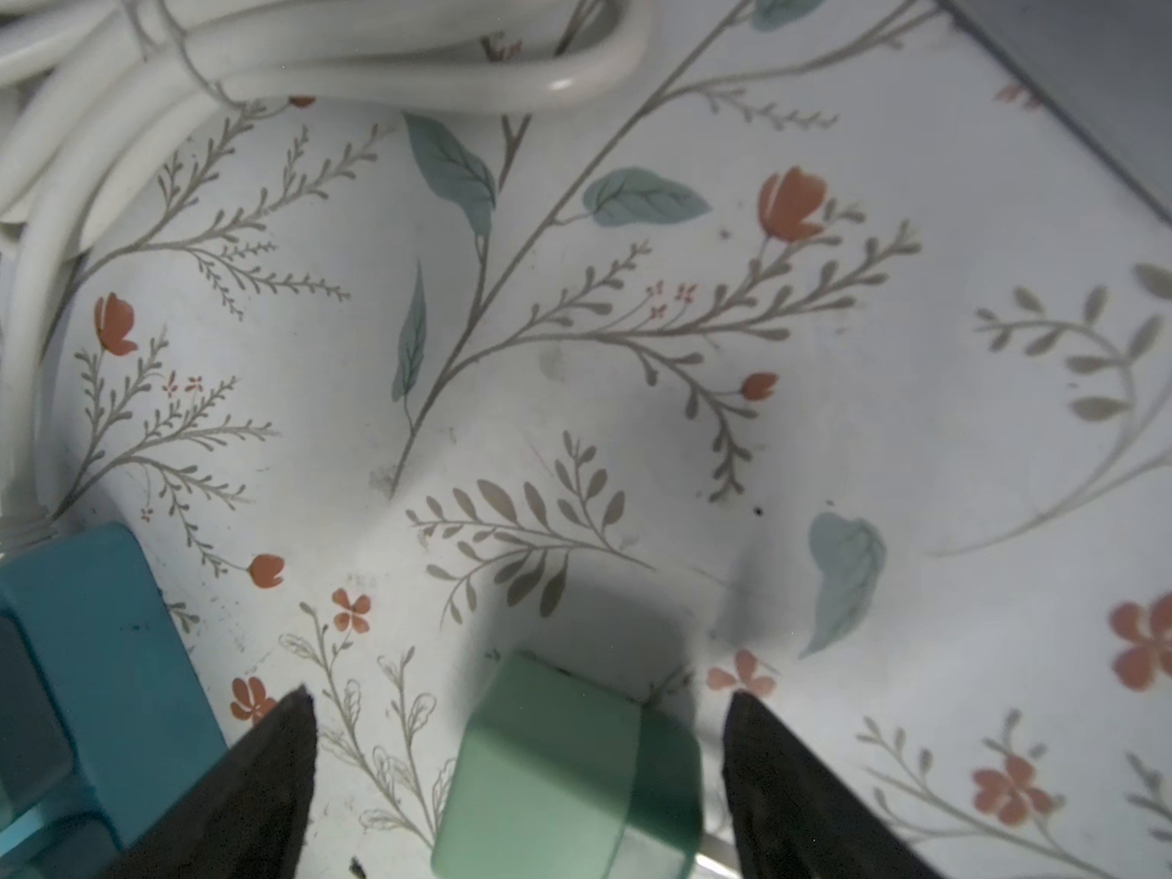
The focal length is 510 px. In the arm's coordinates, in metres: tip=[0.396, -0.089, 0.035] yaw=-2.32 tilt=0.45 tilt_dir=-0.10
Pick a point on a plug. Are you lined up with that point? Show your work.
Plug: at (568, 780)
Where the gripper would land: (524, 695)
Error right in the image ≈ 0.010 m
Error up in the image ≈ -0.010 m
Image right, in the arm's axes = (cos(yaw), sin(yaw)) = (cos(-2.32), sin(-2.32)) = (-0.681, -0.732)
Image up, in the arm's axes = (-sin(yaw), cos(yaw)) = (0.732, -0.681)
Move = error right × image right + error up × image up = 0.010 × (-0.681, -0.732) + (-0.010) × (0.732, -0.681) = (-0.014, -0.001) m
New position = tip + move = (0.396, -0.089) + (-0.014, -0.001) = (0.382, -0.090) m
Distance to move = √((-0.014)² + (-0.001)²) = 0.014 m
Lined up (within 0.02 m)? 0.014 < 0.02, so yes
